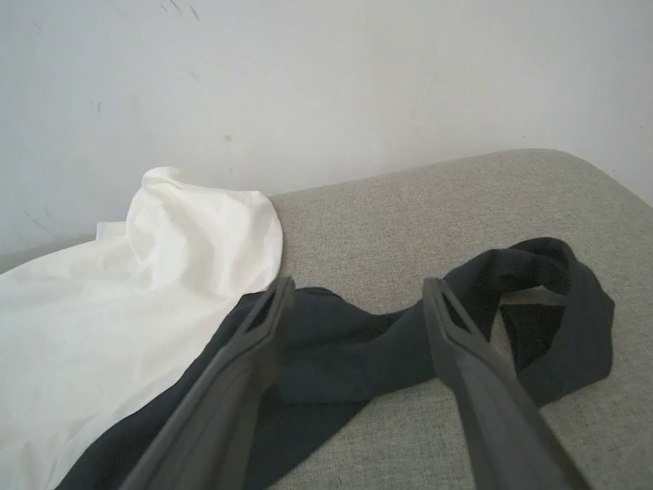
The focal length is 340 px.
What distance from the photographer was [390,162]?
20.73 inches

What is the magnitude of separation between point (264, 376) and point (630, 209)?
0.346 m

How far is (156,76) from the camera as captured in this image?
0.450 meters

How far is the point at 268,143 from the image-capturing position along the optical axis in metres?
0.511

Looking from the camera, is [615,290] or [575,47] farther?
[575,47]

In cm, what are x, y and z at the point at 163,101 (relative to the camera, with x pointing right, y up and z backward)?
(-22.0, 19.5, -47.2)

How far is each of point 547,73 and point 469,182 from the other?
0.782 feet

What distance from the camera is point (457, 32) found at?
0.401 m

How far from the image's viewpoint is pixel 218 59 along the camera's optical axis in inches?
17.07

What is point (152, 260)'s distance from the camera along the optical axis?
344mm

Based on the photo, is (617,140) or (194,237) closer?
(194,237)

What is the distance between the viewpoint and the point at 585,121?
46.5 centimetres

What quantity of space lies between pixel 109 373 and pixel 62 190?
1.546ft

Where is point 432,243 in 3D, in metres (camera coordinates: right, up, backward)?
(0.089, 0.001, -0.275)

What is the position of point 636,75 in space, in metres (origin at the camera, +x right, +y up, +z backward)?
(0.436, 0.240, -0.417)

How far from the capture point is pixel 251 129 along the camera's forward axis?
497mm

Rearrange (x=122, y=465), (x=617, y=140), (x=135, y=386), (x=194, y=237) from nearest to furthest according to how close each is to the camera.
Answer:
1. (x=122, y=465)
2. (x=135, y=386)
3. (x=194, y=237)
4. (x=617, y=140)

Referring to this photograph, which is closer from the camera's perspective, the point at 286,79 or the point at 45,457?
the point at 45,457

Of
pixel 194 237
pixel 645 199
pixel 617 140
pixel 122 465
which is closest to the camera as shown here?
pixel 122 465

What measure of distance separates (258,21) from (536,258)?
0.405 metres

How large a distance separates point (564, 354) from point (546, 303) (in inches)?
2.52

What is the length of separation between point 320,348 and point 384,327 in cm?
4.1

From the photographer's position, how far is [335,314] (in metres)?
0.211
